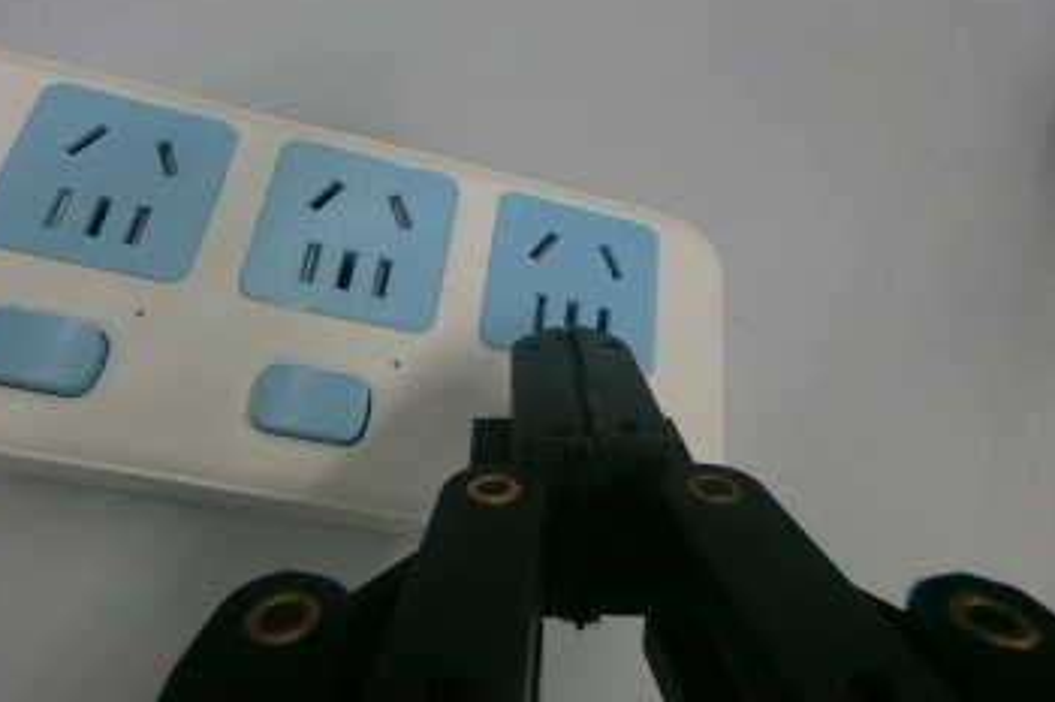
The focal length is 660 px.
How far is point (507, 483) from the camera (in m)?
0.074
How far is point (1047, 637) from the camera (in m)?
0.054
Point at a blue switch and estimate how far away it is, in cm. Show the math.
Pixel: (34, 351)
Edge pixels: (27, 390), (43, 313)
Span in pixels = sqrt((43 - 27)**2 + (390 - 313)**2) = 79 px
Actual span ~ 1.2 cm
Depth = focal length * actual span / span in pixels = 660 * 1.2 / 79 = 10.0 cm
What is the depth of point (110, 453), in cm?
9.8
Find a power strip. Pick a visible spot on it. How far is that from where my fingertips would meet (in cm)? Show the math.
Where the fingertips would meet: pixel (559, 384), depth ~ 11.4 cm
Power strip: pixel (203, 296), depth ~ 10.9 cm
Ahead = object depth - fingertip depth = 10.9 - 11.4 = -0.5 cm
Right of the fingertips ~ -6.0 cm
Down from the fingertips ~ -1.5 cm
Distance = sqrt(ahead**2 + right**2 + down**2) = sqrt((-0.5)**2 + (-6.0)**2 + (-1.5)**2) = 6.2 cm
